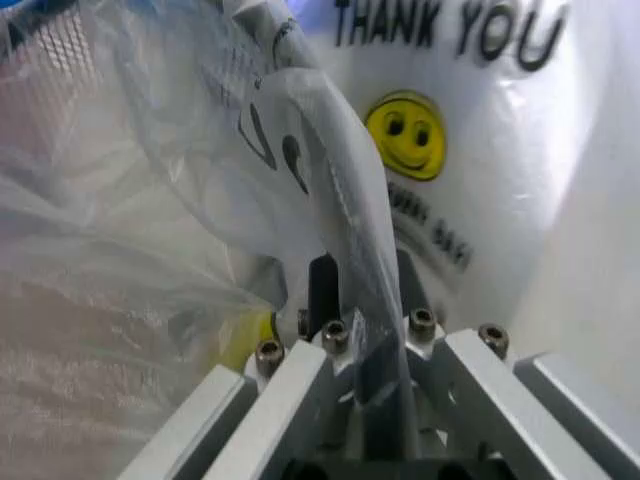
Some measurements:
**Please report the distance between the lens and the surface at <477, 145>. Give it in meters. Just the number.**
0.280

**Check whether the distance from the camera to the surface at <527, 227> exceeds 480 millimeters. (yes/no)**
No.

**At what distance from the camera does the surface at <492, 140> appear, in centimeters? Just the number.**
26.7

